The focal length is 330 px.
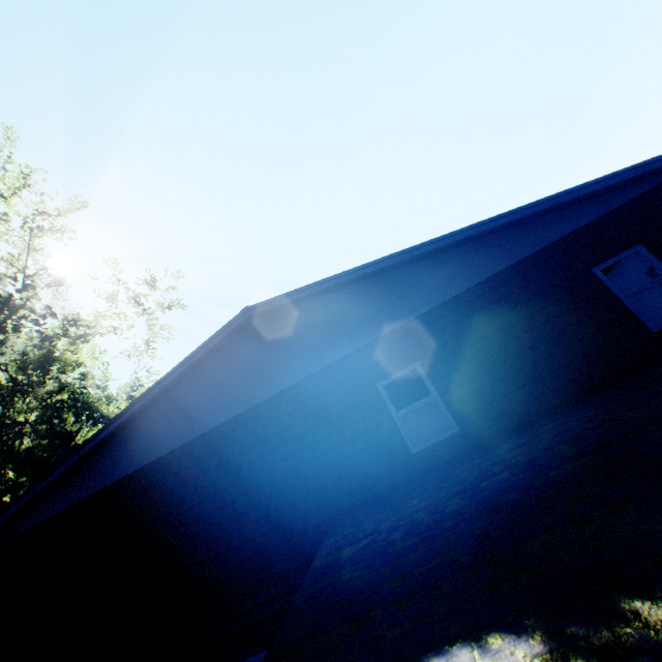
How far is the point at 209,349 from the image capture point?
831cm

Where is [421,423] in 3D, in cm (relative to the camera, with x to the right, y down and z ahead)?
(441, 451, 1612)

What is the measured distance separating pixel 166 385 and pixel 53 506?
4566 mm

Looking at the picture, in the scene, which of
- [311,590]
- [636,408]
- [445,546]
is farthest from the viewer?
[636,408]

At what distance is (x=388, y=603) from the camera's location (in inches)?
124

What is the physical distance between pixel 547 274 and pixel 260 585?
28.7 ft

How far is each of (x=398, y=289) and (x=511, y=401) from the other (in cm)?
338

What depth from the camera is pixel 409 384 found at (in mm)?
12070

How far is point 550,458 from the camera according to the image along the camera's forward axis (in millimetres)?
4406

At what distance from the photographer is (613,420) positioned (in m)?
4.56

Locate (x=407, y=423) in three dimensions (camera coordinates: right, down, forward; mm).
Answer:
(3747, 4562, 16312)

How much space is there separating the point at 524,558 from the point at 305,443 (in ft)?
16.7

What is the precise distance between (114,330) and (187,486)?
15979 millimetres

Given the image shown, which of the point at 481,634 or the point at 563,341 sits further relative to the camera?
the point at 563,341

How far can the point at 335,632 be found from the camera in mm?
3139

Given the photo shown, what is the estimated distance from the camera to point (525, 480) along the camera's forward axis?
416 cm

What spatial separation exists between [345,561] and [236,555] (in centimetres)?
363

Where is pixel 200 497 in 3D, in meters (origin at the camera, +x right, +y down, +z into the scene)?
(-3.02, 3.83, 7.64)

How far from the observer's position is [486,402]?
21.5 ft

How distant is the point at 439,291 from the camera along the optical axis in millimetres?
7609

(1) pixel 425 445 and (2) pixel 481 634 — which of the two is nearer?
(2) pixel 481 634

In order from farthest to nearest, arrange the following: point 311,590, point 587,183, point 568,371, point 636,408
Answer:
point 587,183 > point 568,371 > point 636,408 > point 311,590
